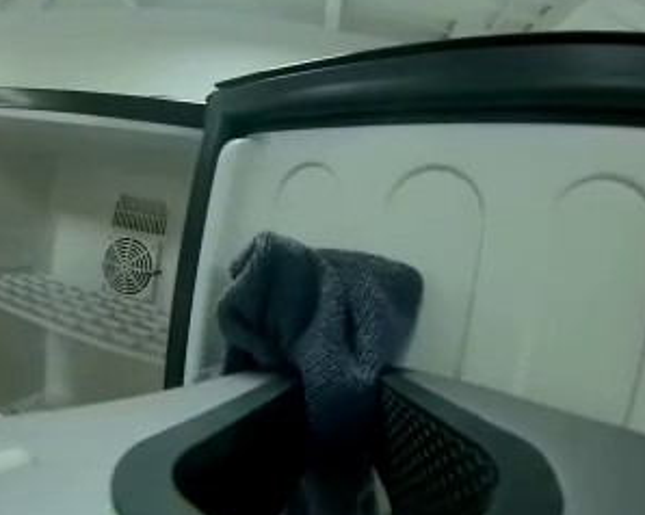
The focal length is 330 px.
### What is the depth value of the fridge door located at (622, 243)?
around 8.3cm

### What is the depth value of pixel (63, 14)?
around 211.2cm

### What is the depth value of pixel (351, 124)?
around 13.5cm

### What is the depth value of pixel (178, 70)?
around 218.6cm

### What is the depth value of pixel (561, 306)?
around 9.4cm

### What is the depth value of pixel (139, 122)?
around 23.1cm

